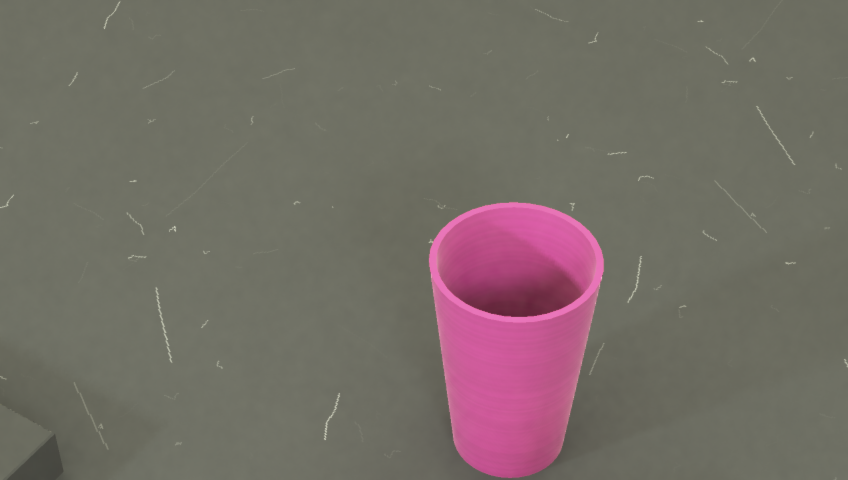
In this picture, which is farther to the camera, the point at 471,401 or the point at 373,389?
the point at 373,389

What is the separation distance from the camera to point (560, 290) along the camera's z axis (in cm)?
74.4

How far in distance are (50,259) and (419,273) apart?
187 mm

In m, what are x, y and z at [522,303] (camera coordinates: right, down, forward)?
(0.044, 0.028, 0.759)

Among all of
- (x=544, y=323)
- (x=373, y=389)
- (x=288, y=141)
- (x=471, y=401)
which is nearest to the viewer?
(x=544, y=323)

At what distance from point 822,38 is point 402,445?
0.394m

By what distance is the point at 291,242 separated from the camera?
0.873 meters

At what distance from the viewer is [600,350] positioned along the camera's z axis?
817 millimetres

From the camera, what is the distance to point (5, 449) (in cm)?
73.7

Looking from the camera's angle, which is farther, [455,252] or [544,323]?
[455,252]

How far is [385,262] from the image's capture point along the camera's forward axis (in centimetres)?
86.2

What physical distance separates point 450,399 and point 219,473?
0.109 m

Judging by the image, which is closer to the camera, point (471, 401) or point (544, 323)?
point (544, 323)

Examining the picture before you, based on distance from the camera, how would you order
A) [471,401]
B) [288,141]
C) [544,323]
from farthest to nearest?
[288,141] → [471,401] → [544,323]

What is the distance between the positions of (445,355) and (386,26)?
33.7 centimetres

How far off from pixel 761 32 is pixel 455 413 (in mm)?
374

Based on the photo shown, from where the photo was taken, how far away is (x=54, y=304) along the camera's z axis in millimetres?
841

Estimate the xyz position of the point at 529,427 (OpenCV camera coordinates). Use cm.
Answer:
(4.5, 8.0, 73.3)

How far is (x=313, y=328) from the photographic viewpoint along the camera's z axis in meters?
0.828

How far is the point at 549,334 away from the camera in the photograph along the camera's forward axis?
2.254ft

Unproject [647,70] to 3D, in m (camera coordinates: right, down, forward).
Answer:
(0.128, -0.097, 0.979)

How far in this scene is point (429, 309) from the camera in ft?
2.748

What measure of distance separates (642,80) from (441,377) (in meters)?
0.256
